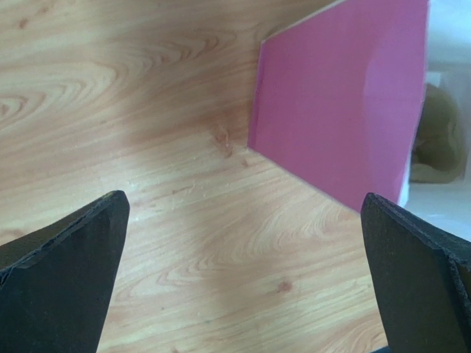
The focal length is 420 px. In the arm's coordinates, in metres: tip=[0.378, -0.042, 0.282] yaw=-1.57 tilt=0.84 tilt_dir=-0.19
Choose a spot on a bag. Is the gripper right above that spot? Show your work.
Bag: pixel (461, 25)
Where the gripper would land: (190, 155)
Gap right in the image ≈ 0.138 m
Gap up in the image ≈ 0.087 m
Image right, in the arm's axes = (cos(yaw), sin(yaw)) = (cos(-1.57), sin(-1.57)) = (0.001, -1.000)
Image up, in the arm's axes = (-sin(yaw), cos(yaw)) = (1.000, 0.001)
Move = gap right × image right + gap up × image up = 0.138 × (0.001, -1.000) + 0.087 × (1.000, 0.001) = (0.087, -0.138) m
Goal = tip + move = (0.378, -0.042) + (0.087, -0.138) = (0.465, -0.180) m
Distance to move = √(0.087² + (-0.138)²) = 0.163 m
Lined up (within 0.02 m)? 0.163 ≥ 0.02, so no
